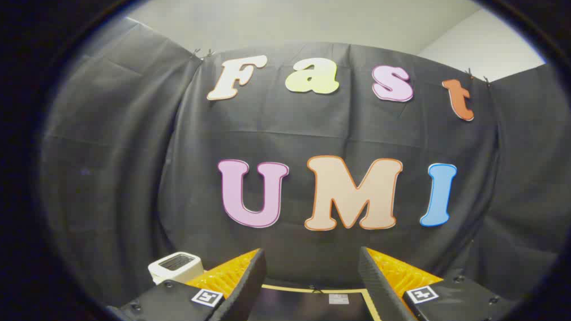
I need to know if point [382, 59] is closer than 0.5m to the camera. no
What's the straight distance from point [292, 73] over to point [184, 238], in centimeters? about 105.1cm
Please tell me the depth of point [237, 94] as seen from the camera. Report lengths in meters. about 0.820m
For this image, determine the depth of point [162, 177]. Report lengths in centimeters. about 83.4cm
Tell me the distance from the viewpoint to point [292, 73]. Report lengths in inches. about 31.0in
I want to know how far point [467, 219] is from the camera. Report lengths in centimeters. about 50.2cm
